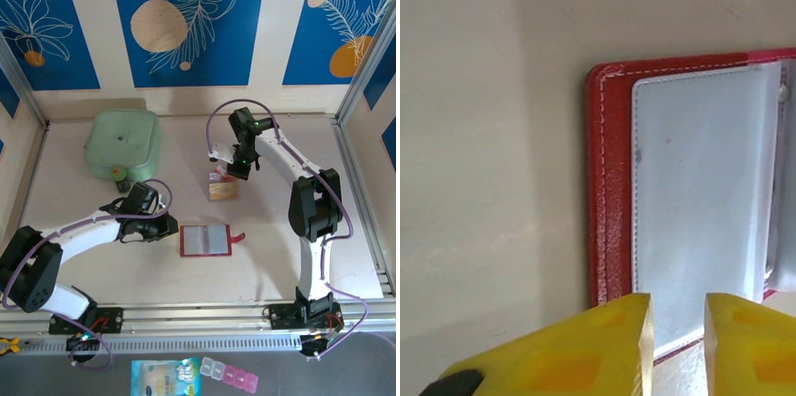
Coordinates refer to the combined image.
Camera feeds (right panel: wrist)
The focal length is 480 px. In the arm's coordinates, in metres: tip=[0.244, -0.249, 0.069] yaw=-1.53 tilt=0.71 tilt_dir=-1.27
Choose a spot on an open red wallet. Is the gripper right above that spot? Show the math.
Open red wallet: pixel (610, 189)
Spot straight below the gripper: (557, 227)
Error right in the picture ≈ 0.013 m
Error up in the picture ≈ 0.009 m
Picture right, in the arm's axes = (cos(yaw), sin(yaw)) = (cos(-1.53), sin(-1.53)) = (0.041, -0.999)
Picture up, in the arm's axes = (-sin(yaw), cos(yaw)) = (0.999, 0.041)
Move = error right × picture right + error up × picture up = 0.013 × (0.041, -0.999) + 0.009 × (0.999, 0.041) = (0.010, -0.013) m
Goal = tip + move = (0.244, -0.249) + (0.010, -0.013) = (0.254, -0.262) m
Length of the move = √(0.010² + (-0.013)²) = 0.016 m
Lined up (within 0.02 m)? 0.016 < 0.02, so yes
